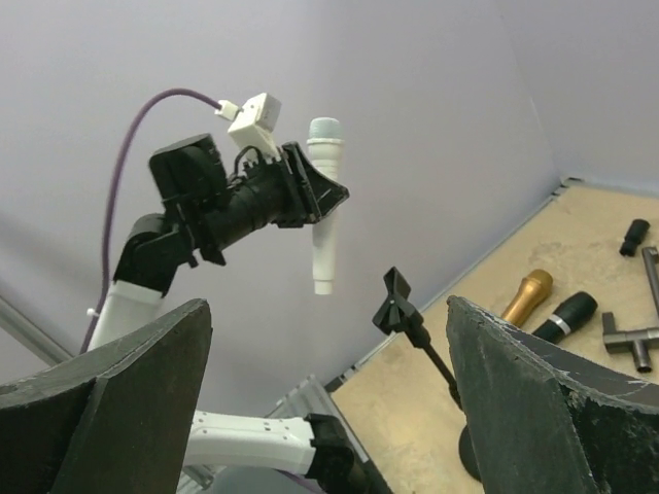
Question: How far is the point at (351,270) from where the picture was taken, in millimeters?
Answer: About 923 mm

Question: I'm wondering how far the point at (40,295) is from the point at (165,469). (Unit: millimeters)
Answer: About 755 mm

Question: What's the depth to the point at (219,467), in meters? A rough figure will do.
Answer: About 0.90 m

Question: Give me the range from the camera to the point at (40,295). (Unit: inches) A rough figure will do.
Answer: About 29 in

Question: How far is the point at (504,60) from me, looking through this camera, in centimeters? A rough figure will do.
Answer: About 92 cm

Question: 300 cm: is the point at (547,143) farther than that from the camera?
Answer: No

